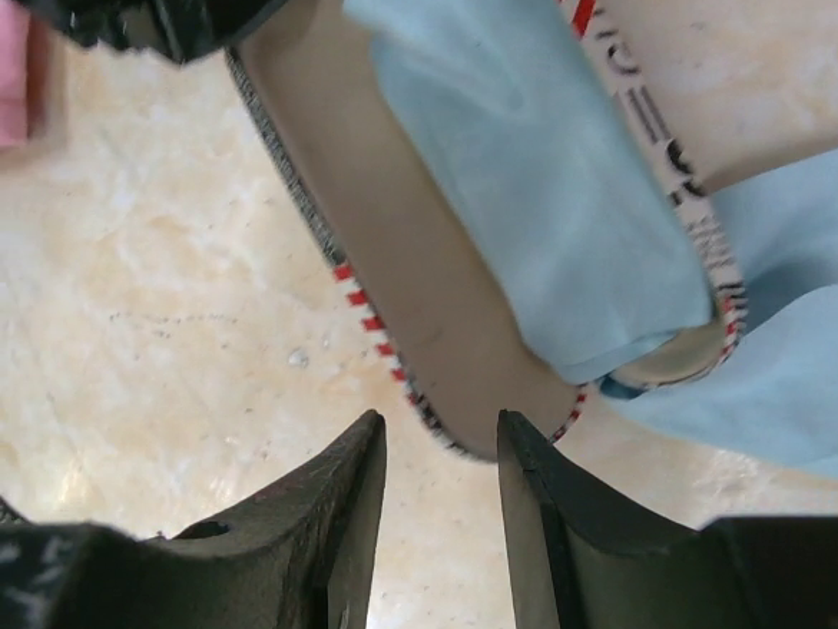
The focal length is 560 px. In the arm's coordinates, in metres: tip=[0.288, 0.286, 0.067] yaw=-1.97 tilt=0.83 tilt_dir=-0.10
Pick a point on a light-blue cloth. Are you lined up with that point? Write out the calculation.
Light-blue cloth: at (504, 109)
Where the gripper would land if lowered straight down: (456, 412)
Offset right in the picture ≈ 0.010 m
Offset up in the picture ≈ 0.087 m
Picture right, in the arm's axes = (cos(yaw), sin(yaw)) = (cos(-1.97), sin(-1.97)) = (-0.389, -0.921)
Picture up, in the arm's axes = (-sin(yaw), cos(yaw)) = (0.921, -0.389)
Move = offset right × picture right + offset up × picture up = 0.010 × (-0.389, -0.921) + 0.087 × (0.921, -0.389) = (0.076, -0.043) m
Target = tip + move = (0.288, 0.286) + (0.076, -0.043) = (0.364, 0.243) m
Length of the move = √(0.076² + (-0.043)²) = 0.087 m
Lined up (within 0.02 m)? 0.087 ≥ 0.02, so no
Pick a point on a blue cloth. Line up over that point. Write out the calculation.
Blue cloth: at (812, 396)
Where the gripper would land if lowered straight down: (456, 412)
Offset right in the picture ≈ 0.099 m
Offset up in the picture ≈ 0.005 m
Picture right, in the arm's axes = (cos(yaw), sin(yaw)) = (cos(-1.97), sin(-1.97)) = (-0.389, -0.921)
Picture up, in the arm's axes = (-sin(yaw), cos(yaw)) = (0.921, -0.389)
Move = offset right × picture right + offset up × picture up = 0.099 × (-0.389, -0.921) + 0.005 × (0.921, -0.389) = (-0.034, -0.093) m
Target = tip + move = (0.288, 0.286) + (-0.034, -0.093) = (0.254, 0.193) m
Length of the move = √((-0.034)² + (-0.093)²) = 0.099 m
Lined up before moving (within 0.02 m)? 0.099 ≥ 0.02, so no
